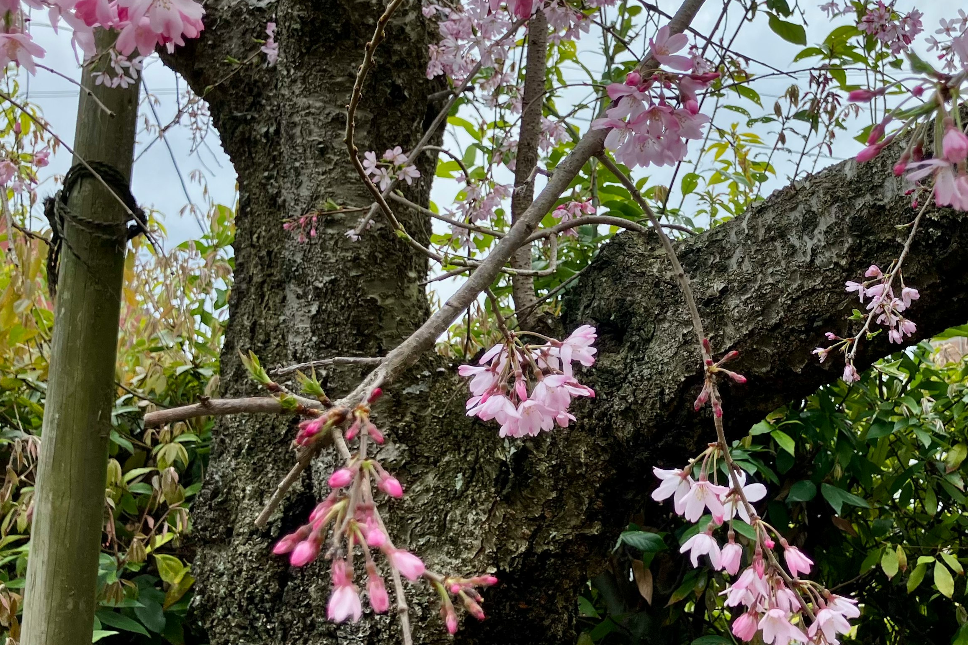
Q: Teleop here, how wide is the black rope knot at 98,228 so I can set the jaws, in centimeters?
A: ~7.5 centimeters
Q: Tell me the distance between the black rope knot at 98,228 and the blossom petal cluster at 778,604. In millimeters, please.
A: ~744 millimeters
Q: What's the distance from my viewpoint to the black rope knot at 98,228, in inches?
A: ~49.4 inches
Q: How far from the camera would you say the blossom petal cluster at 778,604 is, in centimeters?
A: ~82.6 centimeters
